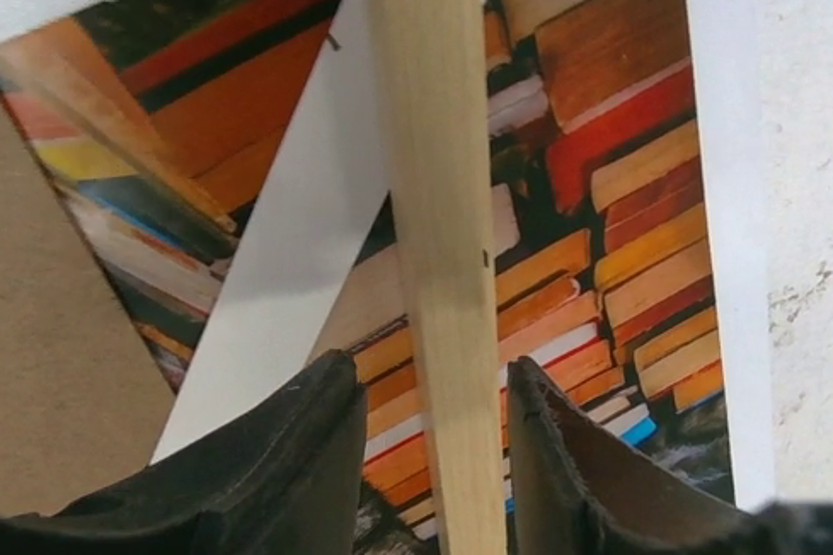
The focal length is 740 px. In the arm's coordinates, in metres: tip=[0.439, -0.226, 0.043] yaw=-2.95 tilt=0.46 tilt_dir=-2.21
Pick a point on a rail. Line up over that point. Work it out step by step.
Rail: at (428, 121)
Spot straight below the gripper: (394, 294)
Gap right in the picture ≈ 0.006 m
Gap up in the picture ≈ 0.044 m
Picture right, in the arm's axes = (cos(yaw), sin(yaw)) = (cos(-2.95), sin(-2.95)) = (-0.982, -0.190)
Picture up, in the arm's axes = (-sin(yaw), cos(yaw)) = (0.190, -0.982)
Move = gap right × picture right + gap up × picture up = 0.006 × (-0.982, -0.190) + 0.044 × (0.190, -0.982) = (0.002, -0.044) m
Target = tip + move = (0.439, -0.226) + (0.002, -0.044) = (0.441, -0.270) m
Distance to move = √(0.002² + (-0.044)²) = 0.044 m
Lined up before the move (within 0.02 m)? 0.044 ≥ 0.02, so no
